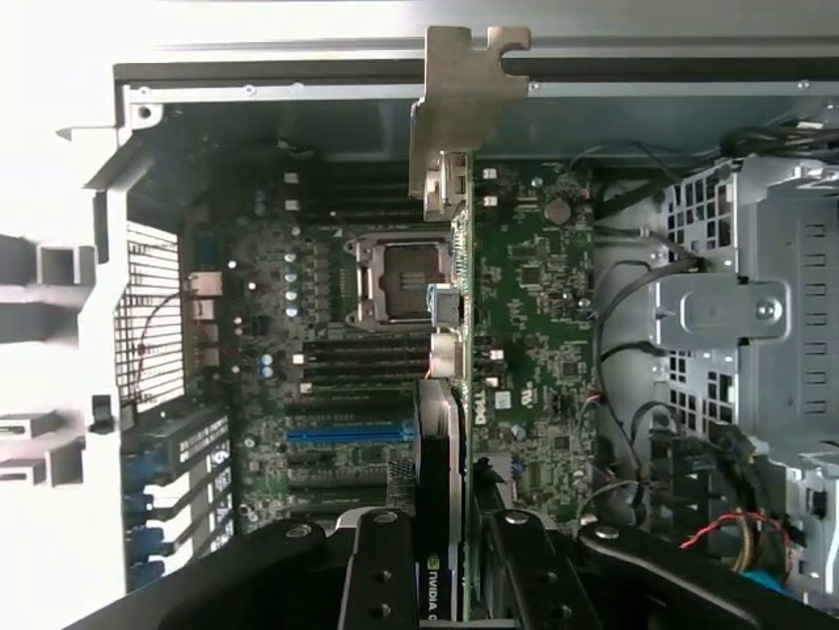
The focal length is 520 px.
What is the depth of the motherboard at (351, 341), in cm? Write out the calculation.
Real size ≈ 29.8 cm
Endpoints: (199, 347), (590, 334)
Apparent size = √((590 − 199)² + (347 − 334)²) = 391 px
Depth = focal length × real size ÷ apparent size = 520 × 29.8 ÷ 391 = 39.6 cm
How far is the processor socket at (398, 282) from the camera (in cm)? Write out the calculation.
Real size ≈ 7.5 cm
Endpoints: (397, 233), (399, 331)
Apparent size = √((399 − 397)² + (331 − 233)²) = 98 px
Depth = focal length × real size ÷ apparent size = 520 × 7.5 ÷ 98 = 39.8 cm
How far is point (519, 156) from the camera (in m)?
0.394
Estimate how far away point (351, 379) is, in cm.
39.7
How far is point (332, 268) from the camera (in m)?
0.397
